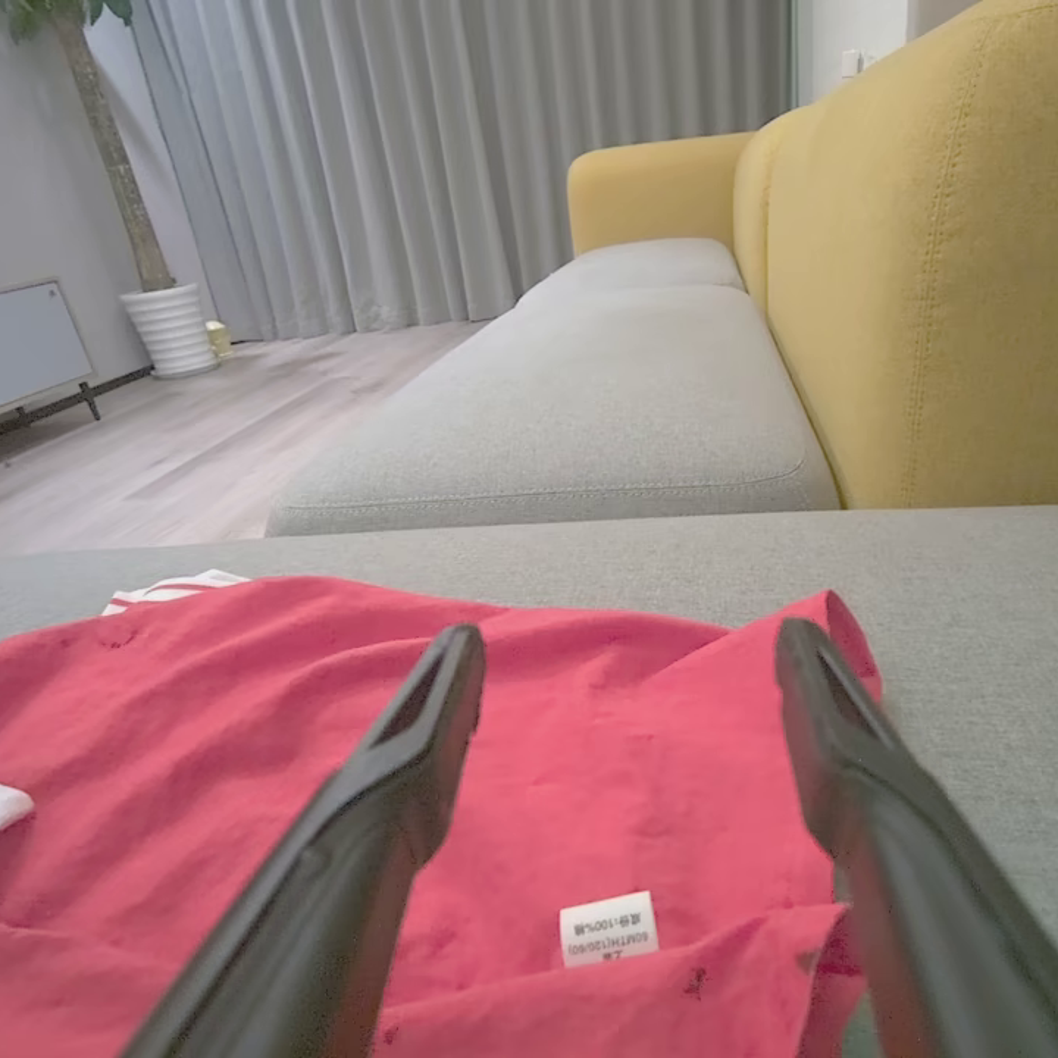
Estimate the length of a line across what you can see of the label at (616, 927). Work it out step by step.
Actual span ≈ 2.7 cm
Edges: (560, 938), (655, 920)
Span in the image = √((655 - 560)² + (938 - 920)²) = 97 px
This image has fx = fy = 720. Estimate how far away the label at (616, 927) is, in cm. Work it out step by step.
Depth = focal length · actual span / span in the image = 720 · 2.7 / 97 = 20.0 cm
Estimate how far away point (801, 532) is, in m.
0.436
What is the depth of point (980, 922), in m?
0.061
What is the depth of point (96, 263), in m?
3.028
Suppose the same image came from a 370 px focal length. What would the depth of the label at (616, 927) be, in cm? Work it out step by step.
Depth = focal length · actual span / span in the image = 370 · 2.7 / 97 = 10.3 cm
